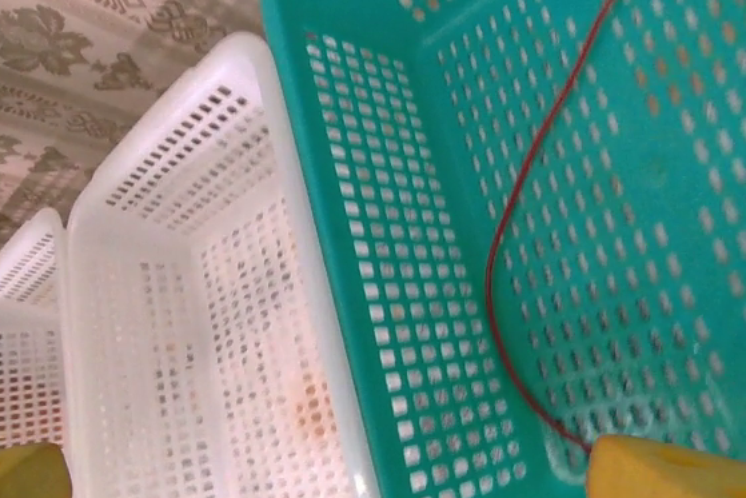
[INFO] required lateral move for the teal basket at (x=386, y=347): right
[INFO] remaining stroke from the gripper tips to the teal basket at (x=386, y=347): 12.7cm
